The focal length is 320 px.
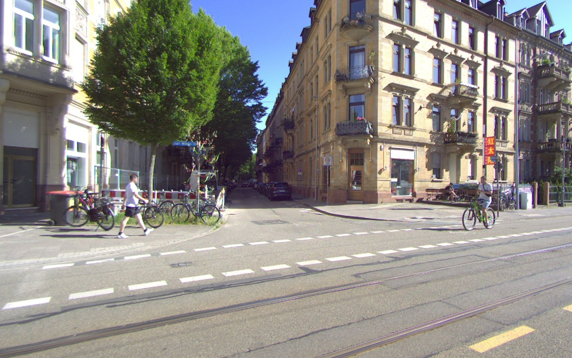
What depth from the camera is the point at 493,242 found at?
305 inches

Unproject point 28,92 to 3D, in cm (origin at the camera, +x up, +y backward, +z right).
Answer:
(348, -1370, -1073)

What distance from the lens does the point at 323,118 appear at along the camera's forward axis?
2696 centimetres

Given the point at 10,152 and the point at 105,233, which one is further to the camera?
the point at 10,152

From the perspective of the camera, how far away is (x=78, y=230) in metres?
8.72

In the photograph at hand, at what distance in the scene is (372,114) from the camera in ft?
72.8

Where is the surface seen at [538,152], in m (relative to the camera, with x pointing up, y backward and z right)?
(2.63, -33.73, 26.43)

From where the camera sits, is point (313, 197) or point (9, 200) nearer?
point (9, 200)

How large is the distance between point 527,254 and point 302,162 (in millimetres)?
28847

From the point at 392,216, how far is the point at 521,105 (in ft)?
90.6

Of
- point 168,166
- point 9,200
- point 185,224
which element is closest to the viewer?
point 185,224

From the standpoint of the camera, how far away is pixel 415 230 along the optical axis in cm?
940

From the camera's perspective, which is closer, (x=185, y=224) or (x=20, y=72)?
(x=185, y=224)

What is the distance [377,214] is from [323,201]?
20.6ft

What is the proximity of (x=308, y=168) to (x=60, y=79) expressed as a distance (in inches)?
903

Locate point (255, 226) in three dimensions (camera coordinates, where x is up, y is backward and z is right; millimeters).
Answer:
(-1416, -10035, -918)

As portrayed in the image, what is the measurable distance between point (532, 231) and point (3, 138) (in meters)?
19.2

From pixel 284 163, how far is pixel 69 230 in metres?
40.6

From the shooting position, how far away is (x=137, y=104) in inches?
425

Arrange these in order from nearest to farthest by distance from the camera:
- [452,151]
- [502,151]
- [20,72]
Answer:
[20,72], [452,151], [502,151]

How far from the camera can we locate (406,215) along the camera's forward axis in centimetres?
1442

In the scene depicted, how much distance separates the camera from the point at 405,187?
24054 mm

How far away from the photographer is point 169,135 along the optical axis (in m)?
13.6
